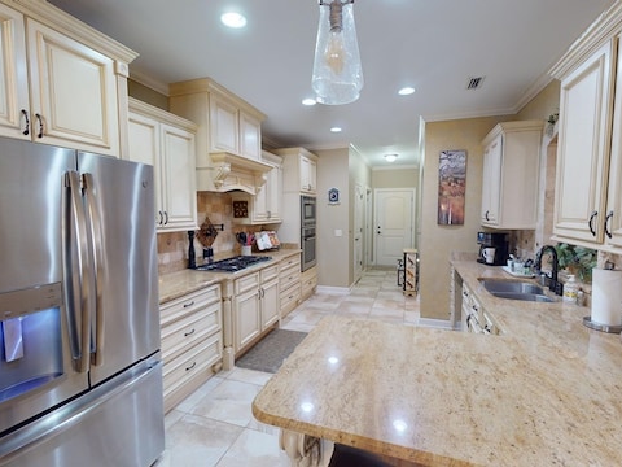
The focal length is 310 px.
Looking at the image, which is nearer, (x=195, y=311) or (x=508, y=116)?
(x=195, y=311)

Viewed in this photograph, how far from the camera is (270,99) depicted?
10.6ft

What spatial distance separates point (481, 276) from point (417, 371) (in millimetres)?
2013

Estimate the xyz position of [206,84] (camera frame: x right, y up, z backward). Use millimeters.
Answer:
(-949, 1351, -2781)

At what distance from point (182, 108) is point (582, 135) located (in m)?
2.98

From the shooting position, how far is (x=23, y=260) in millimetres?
1151

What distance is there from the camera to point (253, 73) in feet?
8.64

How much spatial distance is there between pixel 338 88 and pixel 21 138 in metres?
1.41

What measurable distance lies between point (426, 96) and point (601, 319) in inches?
98.0

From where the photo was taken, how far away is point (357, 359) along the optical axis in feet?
3.84

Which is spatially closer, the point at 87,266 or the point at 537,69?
the point at 87,266

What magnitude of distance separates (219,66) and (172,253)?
174 centimetres

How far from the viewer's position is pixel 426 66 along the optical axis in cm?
253

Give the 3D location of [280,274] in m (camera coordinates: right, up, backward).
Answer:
(-0.40, -0.54, -4.05)

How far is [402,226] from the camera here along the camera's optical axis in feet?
26.7

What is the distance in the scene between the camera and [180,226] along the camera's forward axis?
8.87ft

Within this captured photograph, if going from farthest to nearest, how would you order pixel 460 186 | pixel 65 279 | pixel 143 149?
1. pixel 460 186
2. pixel 143 149
3. pixel 65 279

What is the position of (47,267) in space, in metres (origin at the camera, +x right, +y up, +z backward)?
(-1.06, -0.14, -1.22)

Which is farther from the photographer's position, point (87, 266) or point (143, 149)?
point (143, 149)

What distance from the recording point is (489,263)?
333 centimetres

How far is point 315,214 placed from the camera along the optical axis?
5.48 m

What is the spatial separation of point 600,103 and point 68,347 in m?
2.47

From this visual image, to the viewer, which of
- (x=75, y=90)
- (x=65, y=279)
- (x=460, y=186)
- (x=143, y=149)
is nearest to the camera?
(x=65, y=279)
